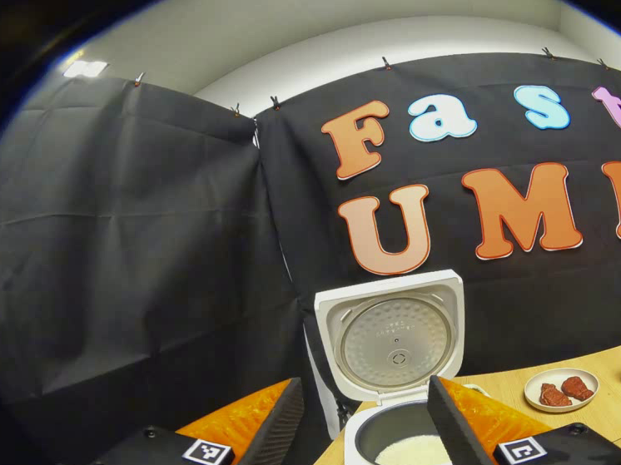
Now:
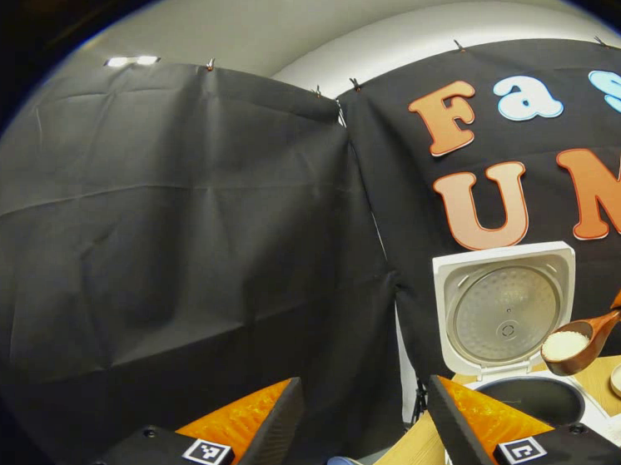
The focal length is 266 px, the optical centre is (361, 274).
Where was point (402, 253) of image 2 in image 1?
[308, 278]
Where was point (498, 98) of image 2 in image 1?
[411, 118]
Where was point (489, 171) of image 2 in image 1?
[393, 195]
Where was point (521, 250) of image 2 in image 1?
[405, 282]
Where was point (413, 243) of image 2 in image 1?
[318, 268]
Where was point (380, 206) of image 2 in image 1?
[284, 230]
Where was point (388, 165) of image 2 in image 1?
[294, 188]
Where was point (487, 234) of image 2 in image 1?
[389, 258]
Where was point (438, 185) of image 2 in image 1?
[342, 209]
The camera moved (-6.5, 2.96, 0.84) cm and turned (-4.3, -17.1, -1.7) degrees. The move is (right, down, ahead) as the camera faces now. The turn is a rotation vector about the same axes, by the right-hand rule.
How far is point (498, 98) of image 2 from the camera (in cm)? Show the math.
Match in image 1: (411, 118)
Lens distortion: too large to triangulate
Depth by eye ~ 64.1 cm
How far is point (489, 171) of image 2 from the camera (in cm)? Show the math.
Match in image 1: (393, 195)
Lens distortion: too large to triangulate
Depth by eye ~ 74.5 cm
